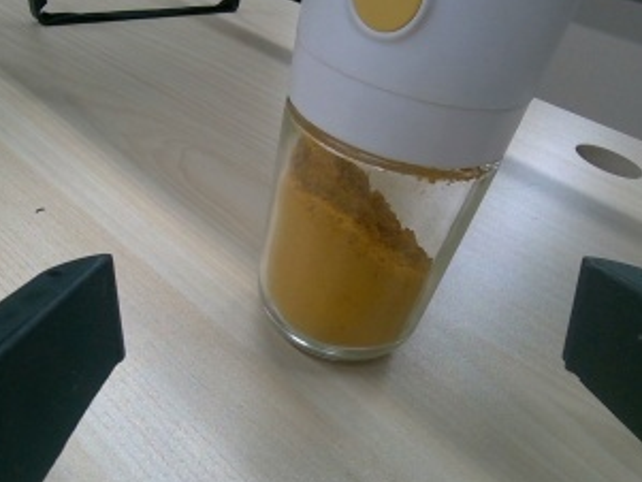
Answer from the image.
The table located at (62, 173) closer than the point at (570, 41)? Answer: Yep.
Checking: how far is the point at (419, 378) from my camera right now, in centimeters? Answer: 15.0cm.
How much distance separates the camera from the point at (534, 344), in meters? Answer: 0.174m.
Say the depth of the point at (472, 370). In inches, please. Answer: 6.2in.
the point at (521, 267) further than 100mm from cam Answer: Yep.
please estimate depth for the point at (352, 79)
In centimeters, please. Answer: 9.0cm.
